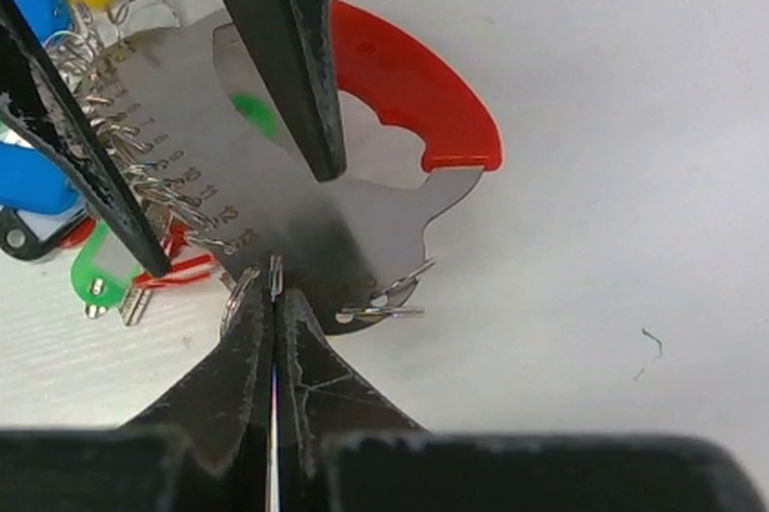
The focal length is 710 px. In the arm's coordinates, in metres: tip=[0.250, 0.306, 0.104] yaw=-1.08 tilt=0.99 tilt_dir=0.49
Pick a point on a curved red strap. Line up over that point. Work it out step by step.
Curved red strap: pixel (384, 66)
Where the gripper would land: (277, 299)
Offset right in the image ≈ 0.029 m
Offset up in the image ≈ 0.063 m
Image right, in the arm's axes = (cos(yaw), sin(yaw)) = (cos(-1.08), sin(-1.08)) = (0.471, -0.882)
Image up, in the arm's axes = (-sin(yaw), cos(yaw)) = (0.882, 0.471)
Move = offset right · image right + offset up · image up = 0.029 · (0.471, -0.882) + 0.063 · (0.882, 0.471) = (0.069, 0.004) m
Goal = tip + move = (0.250, 0.306) + (0.069, 0.004) = (0.319, 0.310) m
Distance to move = √(0.069² + 0.004²) = 0.069 m
Already lined up (within 0.02 m)? 0.069 ≥ 0.02, so no
